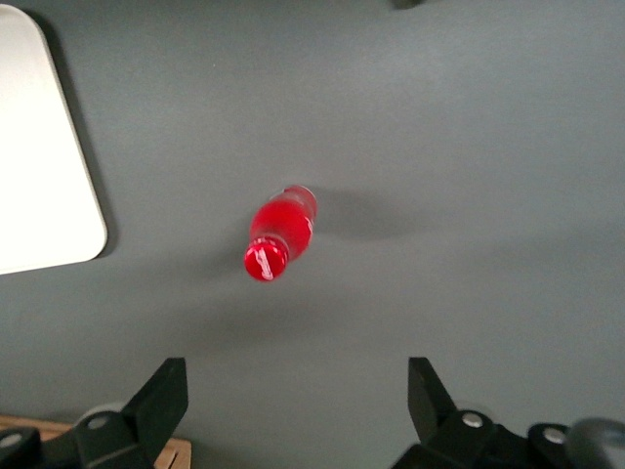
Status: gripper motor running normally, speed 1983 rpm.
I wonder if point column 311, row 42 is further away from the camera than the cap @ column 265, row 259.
yes
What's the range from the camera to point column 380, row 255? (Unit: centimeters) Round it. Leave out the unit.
42
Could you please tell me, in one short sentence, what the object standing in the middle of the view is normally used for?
It is normally used for holding a drink.
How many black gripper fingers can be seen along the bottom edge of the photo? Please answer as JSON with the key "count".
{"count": 2}
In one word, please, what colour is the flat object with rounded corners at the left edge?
White
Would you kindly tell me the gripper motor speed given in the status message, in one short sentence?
The gripper motor speed is 1983 rpm.
